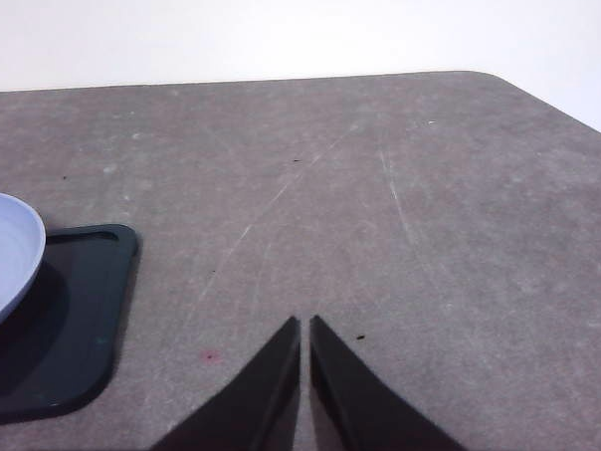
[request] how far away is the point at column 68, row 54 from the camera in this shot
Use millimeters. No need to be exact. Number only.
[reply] 623
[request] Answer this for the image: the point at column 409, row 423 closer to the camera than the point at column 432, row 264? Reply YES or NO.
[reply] YES
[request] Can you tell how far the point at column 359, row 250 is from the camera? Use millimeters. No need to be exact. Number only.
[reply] 340
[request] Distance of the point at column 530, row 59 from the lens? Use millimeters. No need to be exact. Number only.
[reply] 723
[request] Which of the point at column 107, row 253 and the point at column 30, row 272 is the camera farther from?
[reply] point at column 107, row 253
